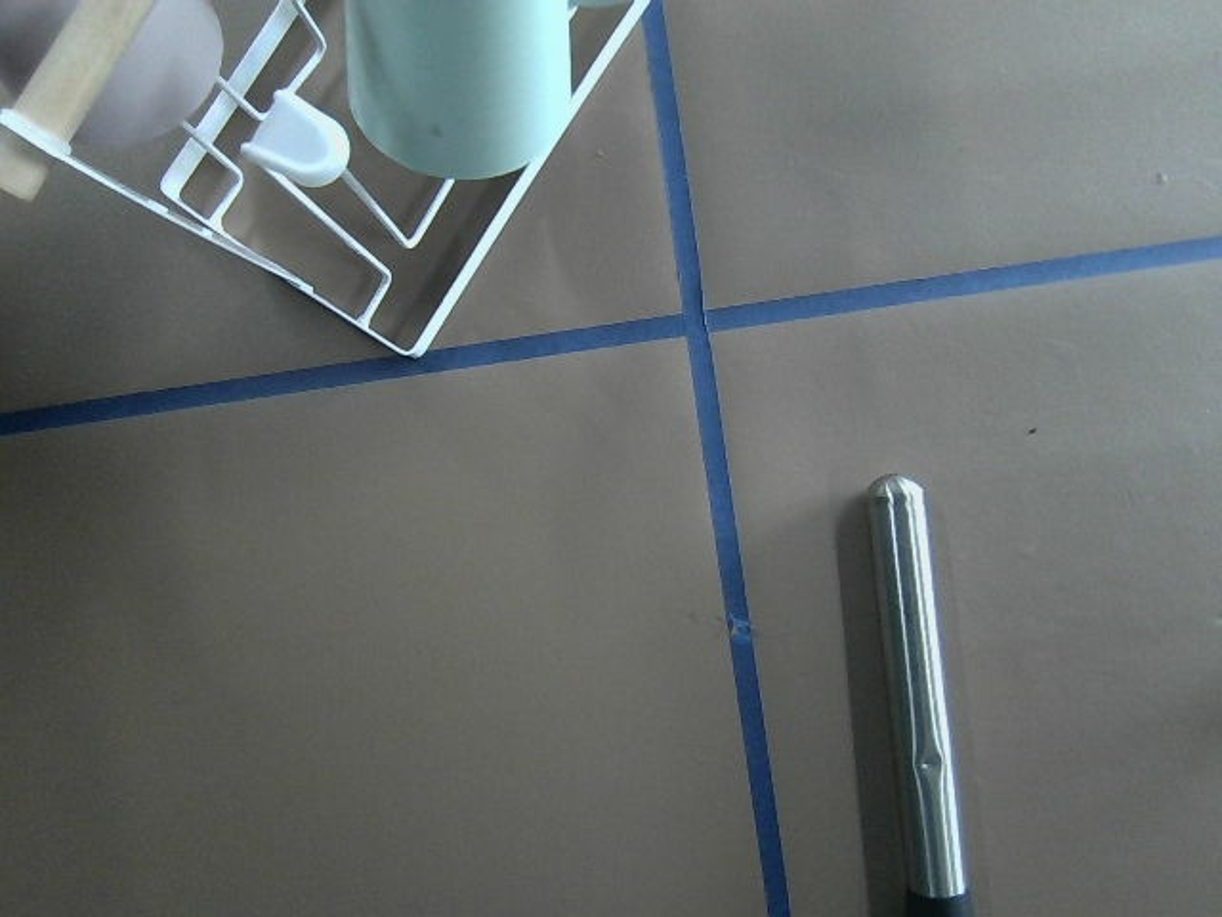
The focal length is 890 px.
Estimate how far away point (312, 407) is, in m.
0.39
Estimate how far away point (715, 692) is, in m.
0.39
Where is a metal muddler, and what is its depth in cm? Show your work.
Pixel: (927, 797)
Opposite edges: (891, 699), (944, 694)
Size in pixels = √((944 - 891)² + (699 - 694)²) = 53 px
Actual size ≈ 2.1 cm
Distance = focal length · actual size / size in pixels = 890 · 2.1 / 53 = 35.3 cm
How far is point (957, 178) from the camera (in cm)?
38.2
